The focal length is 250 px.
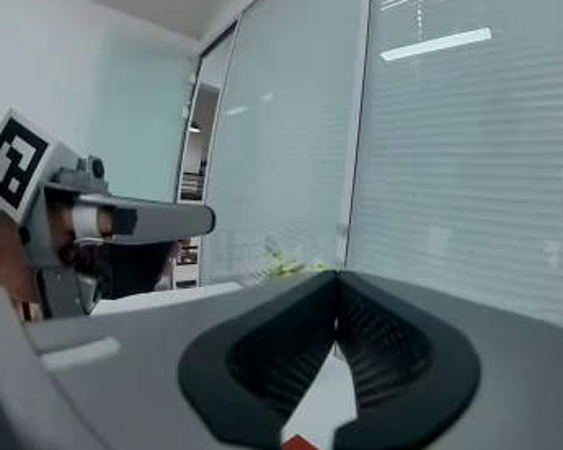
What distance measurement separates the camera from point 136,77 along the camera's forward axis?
71.66 inches

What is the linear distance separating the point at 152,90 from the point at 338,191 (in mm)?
2117

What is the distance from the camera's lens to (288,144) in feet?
2.81

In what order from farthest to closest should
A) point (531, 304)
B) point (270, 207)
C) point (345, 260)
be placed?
point (270, 207), point (345, 260), point (531, 304)

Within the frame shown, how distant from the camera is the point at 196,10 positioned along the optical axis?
185.0 cm

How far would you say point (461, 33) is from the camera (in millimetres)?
337

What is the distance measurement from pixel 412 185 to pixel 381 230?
135 millimetres

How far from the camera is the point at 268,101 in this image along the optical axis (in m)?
0.98

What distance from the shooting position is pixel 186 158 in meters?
2.30

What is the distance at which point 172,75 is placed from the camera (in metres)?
1.97

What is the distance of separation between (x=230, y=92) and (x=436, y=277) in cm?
139.4

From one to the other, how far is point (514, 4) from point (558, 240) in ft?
1.64

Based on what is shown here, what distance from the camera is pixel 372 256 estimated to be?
590 mm

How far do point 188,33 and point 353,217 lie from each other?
2.45 m

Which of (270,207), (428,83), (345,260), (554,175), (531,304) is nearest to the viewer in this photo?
(554,175)

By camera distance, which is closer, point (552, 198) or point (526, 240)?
point (552, 198)

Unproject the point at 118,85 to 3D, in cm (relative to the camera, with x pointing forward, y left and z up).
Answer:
(177.0, 146.3, 106.4)

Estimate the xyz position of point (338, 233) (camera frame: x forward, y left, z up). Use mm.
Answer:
(664, -151, -28)

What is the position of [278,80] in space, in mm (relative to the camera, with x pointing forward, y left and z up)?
(926, 35, 599)

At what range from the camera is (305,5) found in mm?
787

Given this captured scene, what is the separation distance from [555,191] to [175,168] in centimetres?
249.1

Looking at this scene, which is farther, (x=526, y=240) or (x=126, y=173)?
(x=126, y=173)

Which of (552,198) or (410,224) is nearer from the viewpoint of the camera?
(552,198)
